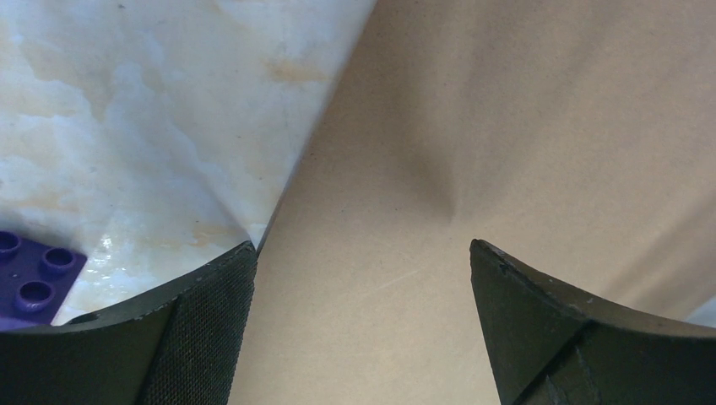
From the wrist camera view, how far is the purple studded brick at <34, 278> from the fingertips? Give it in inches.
4.5 in
